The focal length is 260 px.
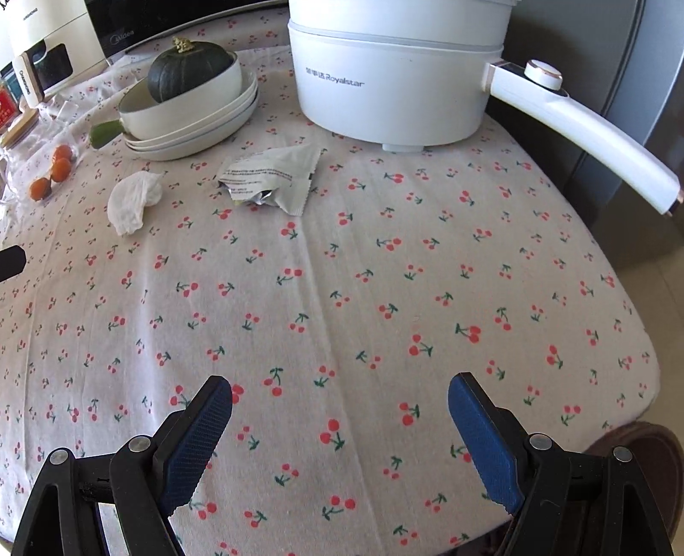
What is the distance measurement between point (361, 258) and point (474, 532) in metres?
0.193

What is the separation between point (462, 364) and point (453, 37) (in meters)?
0.241

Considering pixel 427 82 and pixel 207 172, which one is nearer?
pixel 427 82

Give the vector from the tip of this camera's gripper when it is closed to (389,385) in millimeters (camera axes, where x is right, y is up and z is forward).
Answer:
(25, -20, 43)

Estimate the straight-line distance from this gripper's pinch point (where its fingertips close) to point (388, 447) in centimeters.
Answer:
6.0

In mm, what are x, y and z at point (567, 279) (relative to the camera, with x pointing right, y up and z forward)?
(181, 7, 204)

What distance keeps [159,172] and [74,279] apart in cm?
14.6

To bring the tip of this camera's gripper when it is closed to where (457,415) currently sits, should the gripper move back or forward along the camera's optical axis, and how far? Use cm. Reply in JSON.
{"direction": "back", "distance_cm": 2.8}

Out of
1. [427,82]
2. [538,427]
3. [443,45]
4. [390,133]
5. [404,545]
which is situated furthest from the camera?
[390,133]

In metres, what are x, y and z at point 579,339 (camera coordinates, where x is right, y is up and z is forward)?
(0.172, -0.038, 0.178)

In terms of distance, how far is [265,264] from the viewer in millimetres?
218

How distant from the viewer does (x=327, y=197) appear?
0.824 ft

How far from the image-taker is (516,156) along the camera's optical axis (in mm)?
285

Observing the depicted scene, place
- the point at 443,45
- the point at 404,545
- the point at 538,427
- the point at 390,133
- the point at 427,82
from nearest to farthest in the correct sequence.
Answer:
1. the point at 404,545
2. the point at 538,427
3. the point at 443,45
4. the point at 427,82
5. the point at 390,133

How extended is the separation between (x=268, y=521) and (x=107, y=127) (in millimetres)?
400

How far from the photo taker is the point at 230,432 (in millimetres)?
158

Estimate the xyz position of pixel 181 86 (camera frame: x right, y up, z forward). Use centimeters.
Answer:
(-16.5, 20.6, 24.1)

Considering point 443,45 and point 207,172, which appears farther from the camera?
point 207,172

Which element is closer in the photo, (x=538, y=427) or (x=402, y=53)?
(x=538, y=427)

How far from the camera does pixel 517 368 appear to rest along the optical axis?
0.172m

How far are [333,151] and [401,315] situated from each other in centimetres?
18.0

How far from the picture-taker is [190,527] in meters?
0.125

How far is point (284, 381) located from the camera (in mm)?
174

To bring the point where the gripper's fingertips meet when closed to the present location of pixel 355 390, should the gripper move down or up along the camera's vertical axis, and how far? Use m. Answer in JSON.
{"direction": "down", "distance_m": 0.022}

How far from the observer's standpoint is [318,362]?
0.180m

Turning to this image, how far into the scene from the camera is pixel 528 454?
0.064 m

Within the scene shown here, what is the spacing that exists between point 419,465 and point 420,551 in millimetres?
53
